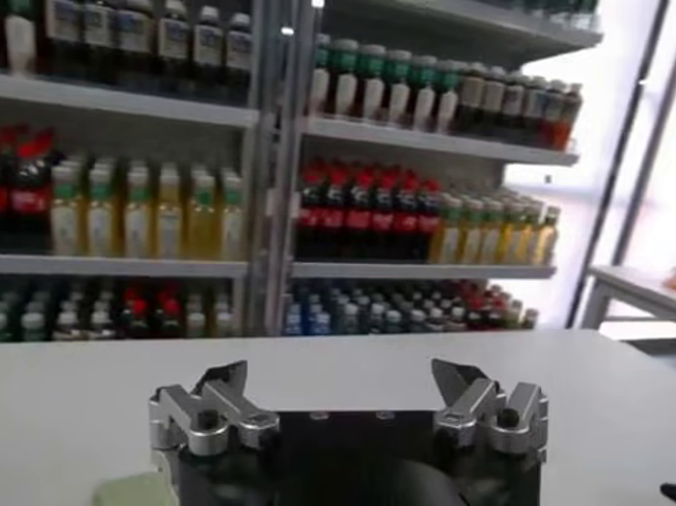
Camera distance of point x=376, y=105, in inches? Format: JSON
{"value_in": 46}
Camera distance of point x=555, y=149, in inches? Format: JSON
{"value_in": 56}
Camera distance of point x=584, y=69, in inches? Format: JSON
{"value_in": 82}
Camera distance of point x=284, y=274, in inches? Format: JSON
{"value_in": 41}
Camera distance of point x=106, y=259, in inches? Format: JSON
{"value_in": 39}
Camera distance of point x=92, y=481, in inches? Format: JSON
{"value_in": 14}
